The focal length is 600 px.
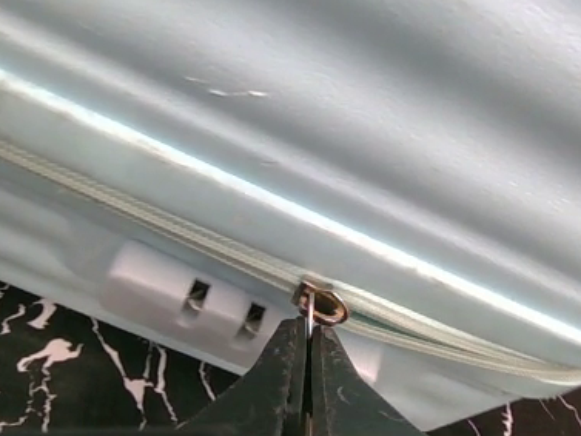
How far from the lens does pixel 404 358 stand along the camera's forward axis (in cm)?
18.2

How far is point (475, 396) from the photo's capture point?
19.9 cm

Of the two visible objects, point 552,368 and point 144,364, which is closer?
point 552,368

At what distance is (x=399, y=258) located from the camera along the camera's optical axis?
0.491 feet

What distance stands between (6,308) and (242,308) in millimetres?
114

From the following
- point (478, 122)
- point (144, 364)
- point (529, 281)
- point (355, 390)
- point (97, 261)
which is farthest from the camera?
point (144, 364)

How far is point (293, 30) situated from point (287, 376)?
66mm

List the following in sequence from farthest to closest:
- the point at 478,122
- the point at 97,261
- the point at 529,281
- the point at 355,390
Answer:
the point at 97,261 → the point at 529,281 → the point at 478,122 → the point at 355,390

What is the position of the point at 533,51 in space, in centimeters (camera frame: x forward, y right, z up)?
(11.2, 4.5, 3.1)

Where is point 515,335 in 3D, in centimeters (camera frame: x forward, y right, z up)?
(15.6, 6.0, -3.1)

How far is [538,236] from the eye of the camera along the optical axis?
138 millimetres

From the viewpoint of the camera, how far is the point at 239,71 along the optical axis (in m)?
0.126

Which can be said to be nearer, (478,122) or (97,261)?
(478,122)

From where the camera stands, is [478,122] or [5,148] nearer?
[478,122]

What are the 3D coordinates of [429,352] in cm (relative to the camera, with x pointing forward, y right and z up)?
(16.8, 4.0, -3.8)

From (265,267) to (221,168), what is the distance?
3.1 cm

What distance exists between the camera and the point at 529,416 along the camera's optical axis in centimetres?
30.4

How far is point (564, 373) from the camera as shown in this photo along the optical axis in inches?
6.52

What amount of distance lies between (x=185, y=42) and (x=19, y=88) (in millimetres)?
40

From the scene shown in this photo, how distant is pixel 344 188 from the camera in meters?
0.140

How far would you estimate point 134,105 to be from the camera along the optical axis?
0.447ft

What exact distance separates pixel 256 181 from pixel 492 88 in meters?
0.057
